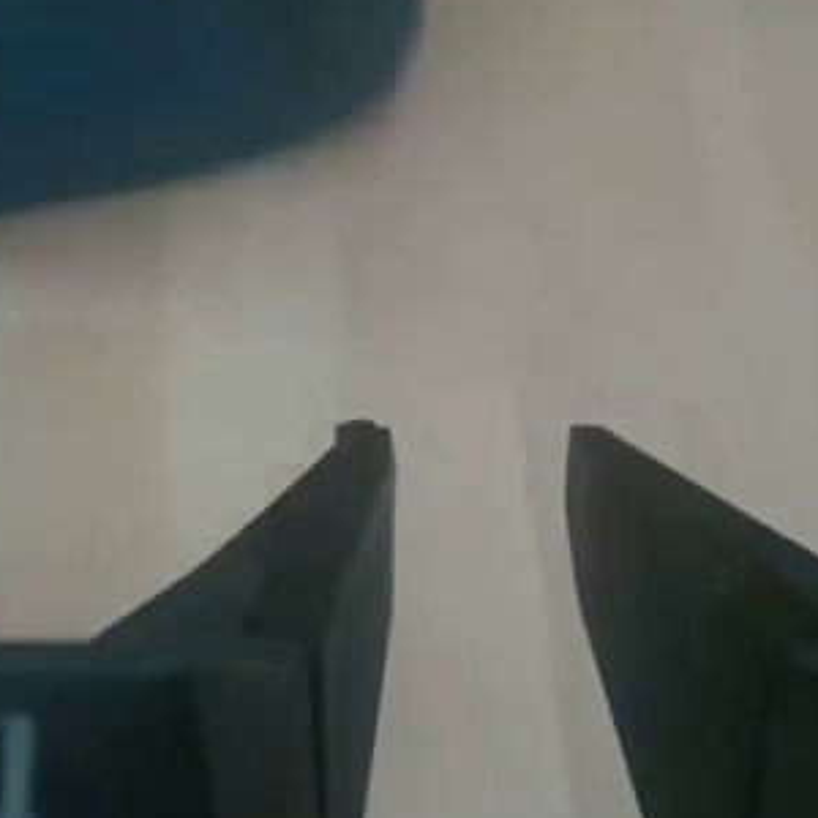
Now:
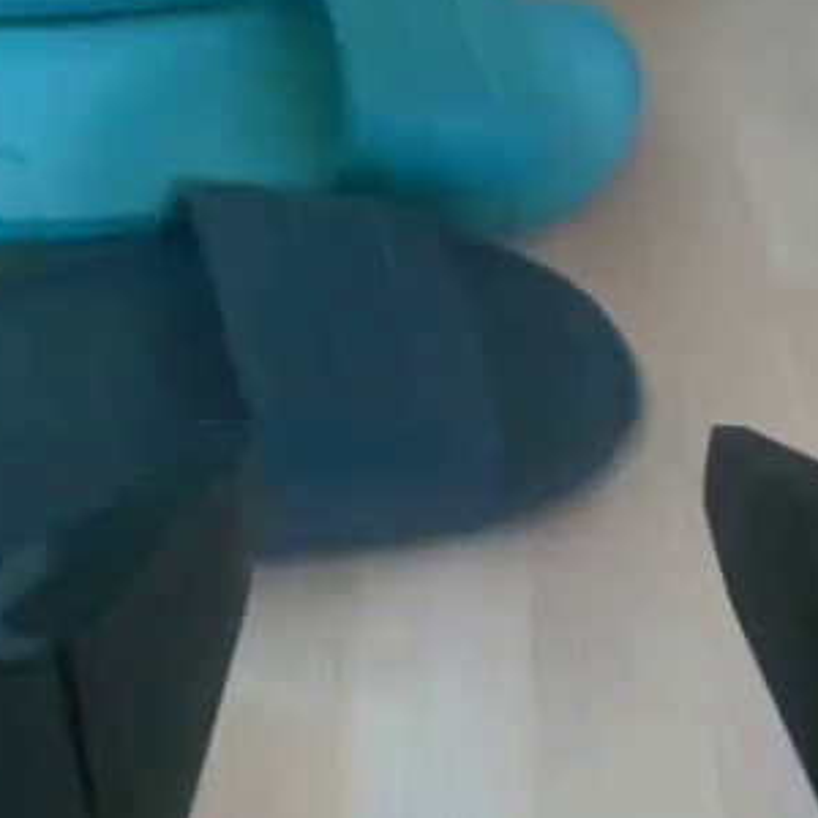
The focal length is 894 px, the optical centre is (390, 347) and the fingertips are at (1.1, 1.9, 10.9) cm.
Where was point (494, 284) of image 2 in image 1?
out of view
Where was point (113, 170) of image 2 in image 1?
out of view
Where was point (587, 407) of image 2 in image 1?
[368, 34]
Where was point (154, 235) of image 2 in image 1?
out of view
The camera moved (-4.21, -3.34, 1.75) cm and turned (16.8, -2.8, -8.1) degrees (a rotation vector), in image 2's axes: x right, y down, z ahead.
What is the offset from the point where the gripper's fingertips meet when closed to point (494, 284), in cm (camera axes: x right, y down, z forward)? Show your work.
Match in image 1: out of view, so can't triangulate
Estimated depth ≈ 25.5 cm
Right of the camera = (x − centre x) × depth ÷ focal length = (494 − 390) × 25.5 ÷ 894 = 3.0 cm
Down from the camera = (y − centre y) × depth ÷ focal length = (284 − 347) × 25.5 ÷ 894 = -1.8 cm
From the fingertips = (right, down, depth) − fingertips = (3.0, -1.8, 25.5) − (1.1, 1.9, 10.9) = (1.9, -3.7, 14.6) cm
Would the fingertips close on that exact spot? no
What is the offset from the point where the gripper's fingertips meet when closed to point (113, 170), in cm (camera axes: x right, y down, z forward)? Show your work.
Match in image 1: out of view, so can't triangulate
Estimated depth ≈ 26.3 cm
Right of the camera = (x − centre x) × depth ÷ focal length = (113 − 390) × 26.3 ÷ 894 = -8.1 cm
Down from the camera = (y − centre y) × depth ÷ focal length = (170 − 347) × 26.3 ÷ 894 = -5.2 cm
From the fingertips = (right, down, depth) − fingertips = (-8.1, -5.2, 26.3) − (1.1, 1.9, 10.9) = (-9.2, -7.1, 15.4) cm
Would the fingertips close on that exact spot? no
